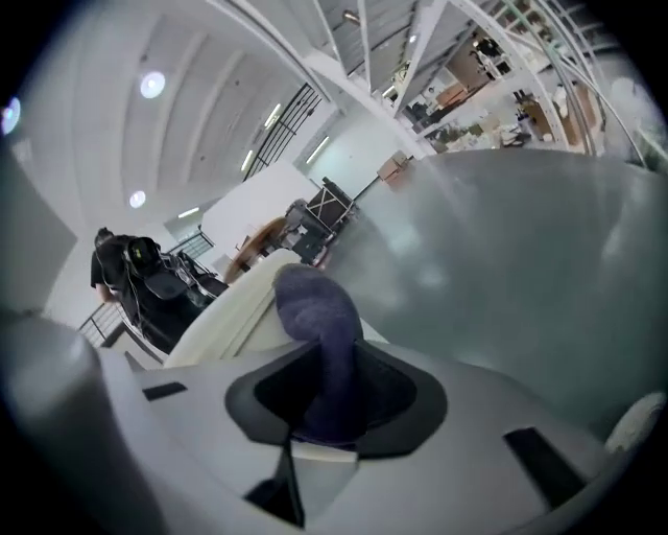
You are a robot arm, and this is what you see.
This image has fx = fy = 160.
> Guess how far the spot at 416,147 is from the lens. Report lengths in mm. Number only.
1720
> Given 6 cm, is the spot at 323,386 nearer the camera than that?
No.
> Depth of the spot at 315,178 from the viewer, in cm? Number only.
535.6
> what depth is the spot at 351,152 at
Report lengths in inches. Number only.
182.9
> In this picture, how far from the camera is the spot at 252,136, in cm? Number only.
561.6
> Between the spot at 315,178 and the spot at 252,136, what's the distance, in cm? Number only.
415.6
